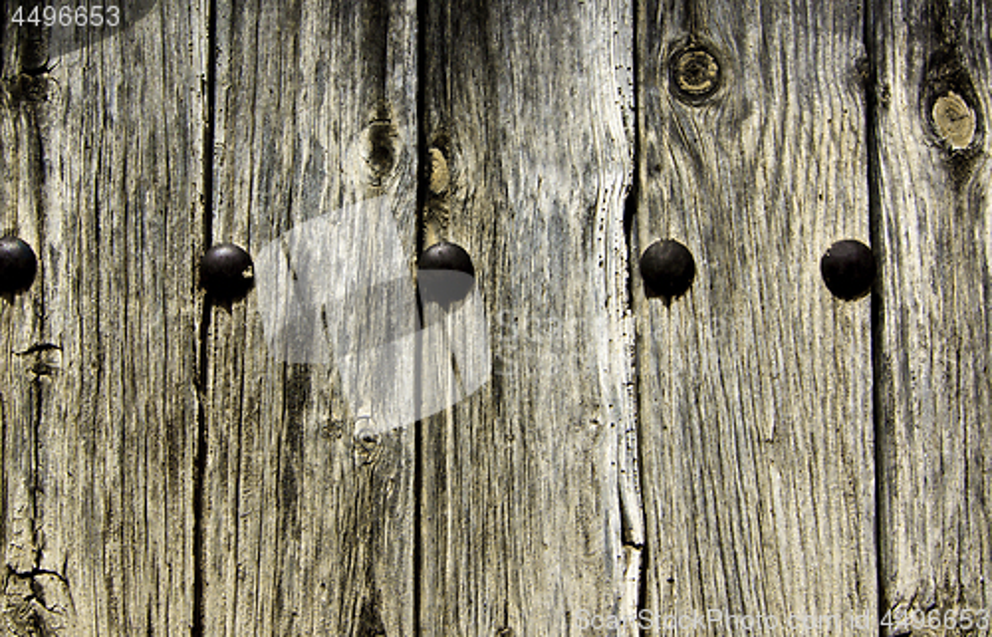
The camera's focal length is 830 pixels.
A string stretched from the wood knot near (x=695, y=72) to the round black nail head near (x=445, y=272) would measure 160 mm.
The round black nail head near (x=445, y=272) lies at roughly 411 mm from the camera.
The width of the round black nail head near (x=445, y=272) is 29 mm.
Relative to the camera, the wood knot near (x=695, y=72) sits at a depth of 417 mm.
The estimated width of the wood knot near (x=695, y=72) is 26 mm.
